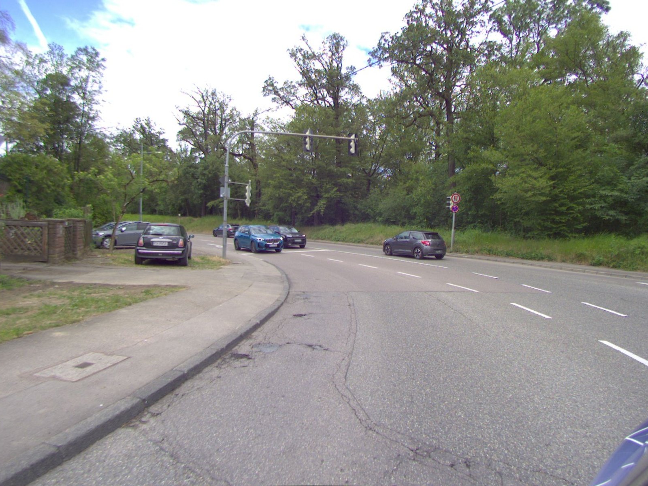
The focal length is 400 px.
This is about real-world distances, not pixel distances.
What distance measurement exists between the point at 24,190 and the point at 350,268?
44.0 feet

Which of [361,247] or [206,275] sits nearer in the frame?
[206,275]

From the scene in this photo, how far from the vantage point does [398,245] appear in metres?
22.2

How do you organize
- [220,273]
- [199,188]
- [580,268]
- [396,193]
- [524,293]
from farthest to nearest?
[199,188] > [396,193] > [580,268] > [220,273] > [524,293]

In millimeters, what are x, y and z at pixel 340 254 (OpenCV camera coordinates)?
(877, 610, 22060)

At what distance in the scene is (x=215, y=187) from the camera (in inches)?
2317

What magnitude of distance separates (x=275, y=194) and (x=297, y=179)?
277 centimetres

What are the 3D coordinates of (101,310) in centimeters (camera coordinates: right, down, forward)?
(-341, 99, 610)

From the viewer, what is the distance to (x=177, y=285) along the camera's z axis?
8.86 metres

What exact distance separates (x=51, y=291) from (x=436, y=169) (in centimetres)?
3822

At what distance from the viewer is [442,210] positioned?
1349 inches

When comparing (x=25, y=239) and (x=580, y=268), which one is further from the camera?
(x=580, y=268)

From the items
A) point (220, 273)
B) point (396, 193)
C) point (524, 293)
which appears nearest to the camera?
point (524, 293)

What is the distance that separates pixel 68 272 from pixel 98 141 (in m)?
26.4

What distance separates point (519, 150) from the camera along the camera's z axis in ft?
72.4

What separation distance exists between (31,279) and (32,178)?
9.71m

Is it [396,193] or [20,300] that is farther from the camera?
[396,193]

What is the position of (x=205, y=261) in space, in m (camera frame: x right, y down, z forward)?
(-4.38, 0.65, 14.73)

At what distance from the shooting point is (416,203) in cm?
3650

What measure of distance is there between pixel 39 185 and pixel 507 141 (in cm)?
2325

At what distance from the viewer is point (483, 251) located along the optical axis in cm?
2287

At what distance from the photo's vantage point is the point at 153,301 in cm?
688

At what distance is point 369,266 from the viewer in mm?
16222
